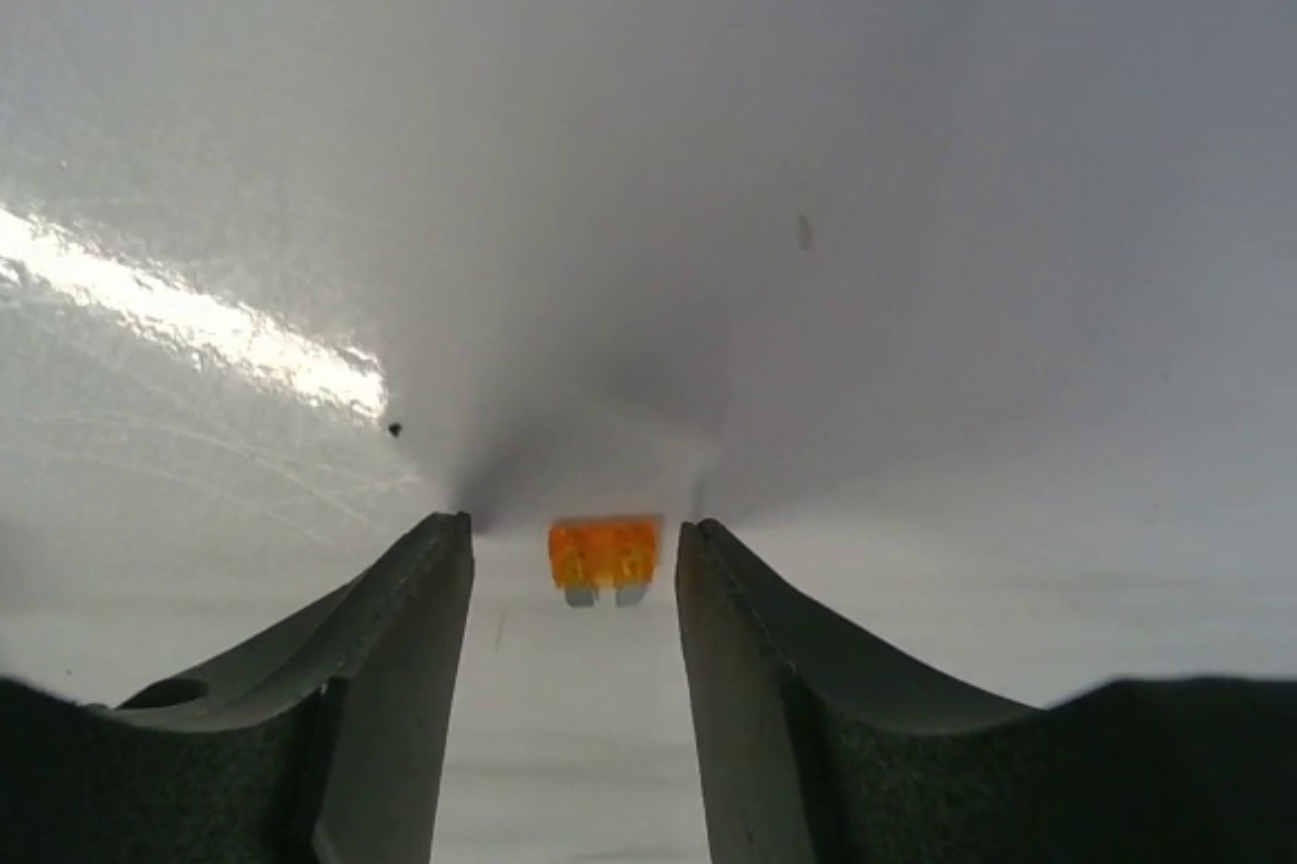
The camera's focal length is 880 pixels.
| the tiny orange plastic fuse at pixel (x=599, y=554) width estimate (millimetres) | 12 |
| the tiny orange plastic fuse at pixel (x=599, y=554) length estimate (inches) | 0.7 |
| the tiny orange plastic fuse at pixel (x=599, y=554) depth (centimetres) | 15.5 |
